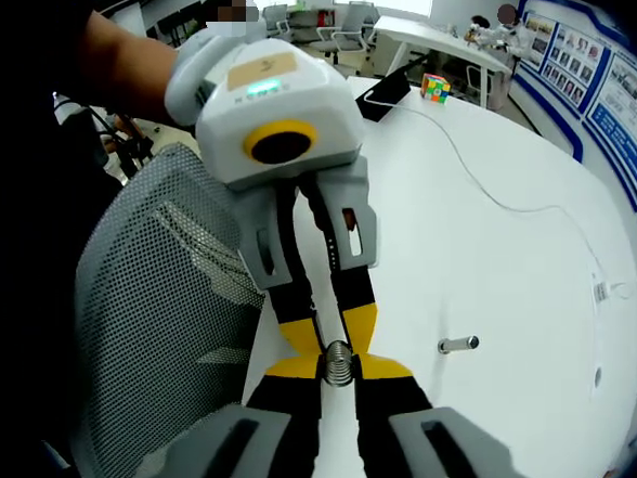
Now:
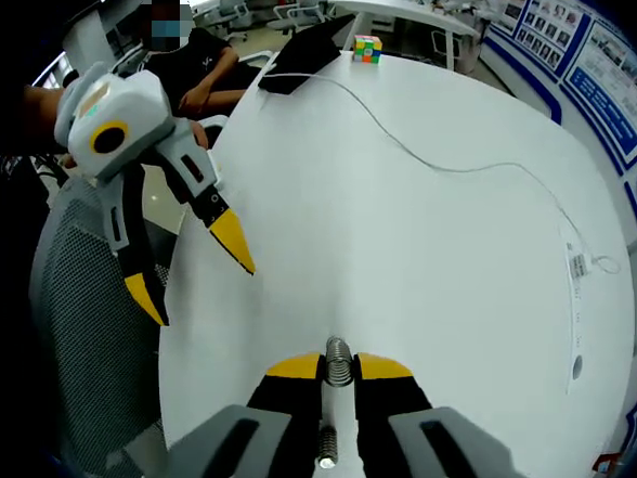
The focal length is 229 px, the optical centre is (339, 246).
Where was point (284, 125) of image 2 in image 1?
[382, 151]
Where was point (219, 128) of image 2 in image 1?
hidden
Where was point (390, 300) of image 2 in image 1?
[483, 312]
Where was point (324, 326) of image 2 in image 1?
[437, 333]
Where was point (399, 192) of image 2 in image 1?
[483, 225]
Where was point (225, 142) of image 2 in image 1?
hidden
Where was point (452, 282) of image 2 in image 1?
[521, 300]
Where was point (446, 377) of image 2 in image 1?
[517, 376]
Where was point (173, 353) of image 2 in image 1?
[272, 362]
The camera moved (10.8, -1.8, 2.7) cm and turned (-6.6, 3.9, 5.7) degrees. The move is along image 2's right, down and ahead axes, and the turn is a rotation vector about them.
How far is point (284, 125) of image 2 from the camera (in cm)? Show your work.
Match in image 1: (382, 151)
Lens distortion: too large to triangulate
Estimated depth: about 28.9 cm
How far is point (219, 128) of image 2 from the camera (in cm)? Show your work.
Match in image 1: hidden, so can't triangulate
Estimated depth: about 52.6 cm
